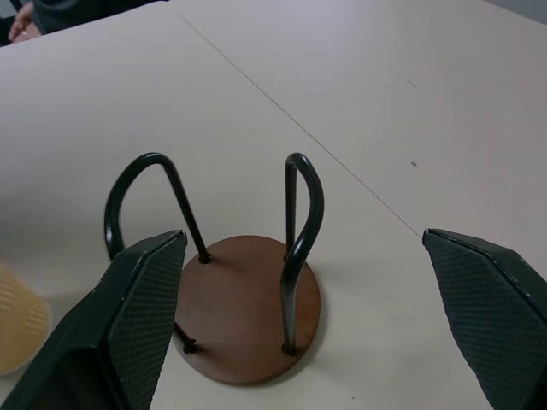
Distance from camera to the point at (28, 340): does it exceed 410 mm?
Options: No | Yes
No

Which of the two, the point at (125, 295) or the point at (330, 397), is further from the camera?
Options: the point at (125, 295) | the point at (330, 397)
the point at (330, 397)

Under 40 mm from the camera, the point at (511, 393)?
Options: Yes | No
No

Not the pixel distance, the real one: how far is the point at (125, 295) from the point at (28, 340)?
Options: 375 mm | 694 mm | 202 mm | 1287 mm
202 mm

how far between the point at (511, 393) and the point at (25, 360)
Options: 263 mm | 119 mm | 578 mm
263 mm

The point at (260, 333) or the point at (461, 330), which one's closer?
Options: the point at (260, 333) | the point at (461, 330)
the point at (461, 330)

